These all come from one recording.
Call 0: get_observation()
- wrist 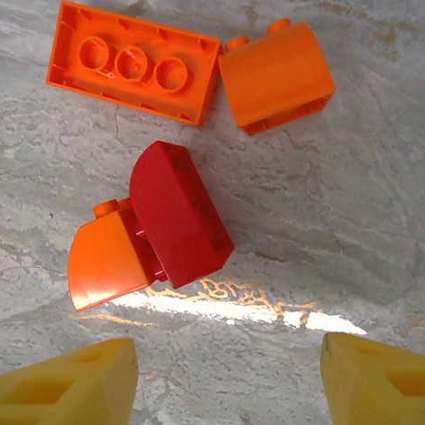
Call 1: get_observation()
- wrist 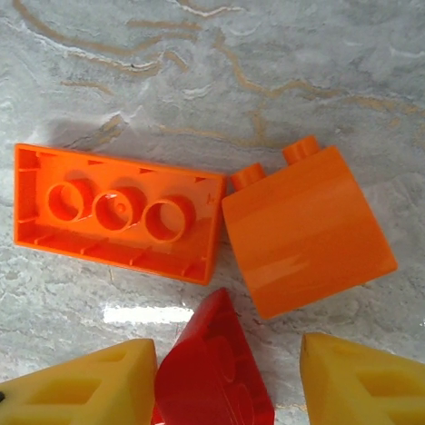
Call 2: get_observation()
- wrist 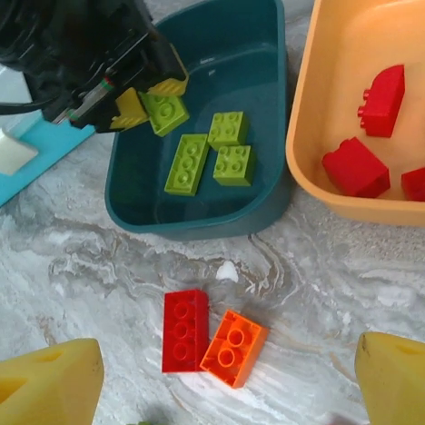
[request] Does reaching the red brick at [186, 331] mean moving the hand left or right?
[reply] left
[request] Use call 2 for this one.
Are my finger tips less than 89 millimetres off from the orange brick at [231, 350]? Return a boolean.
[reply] false
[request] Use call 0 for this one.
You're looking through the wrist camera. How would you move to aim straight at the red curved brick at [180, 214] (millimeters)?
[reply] left 16 millimetres / up 23 millimetres
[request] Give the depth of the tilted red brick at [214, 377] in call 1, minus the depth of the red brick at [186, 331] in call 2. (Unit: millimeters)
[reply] -206 millimetres
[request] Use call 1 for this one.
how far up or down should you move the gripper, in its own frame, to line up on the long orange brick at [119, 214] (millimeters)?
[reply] up 27 millimetres
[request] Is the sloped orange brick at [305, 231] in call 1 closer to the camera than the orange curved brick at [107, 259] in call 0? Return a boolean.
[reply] true
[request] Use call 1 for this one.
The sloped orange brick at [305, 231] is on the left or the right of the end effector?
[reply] right
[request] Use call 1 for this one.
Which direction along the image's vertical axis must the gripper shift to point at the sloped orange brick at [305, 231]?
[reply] up
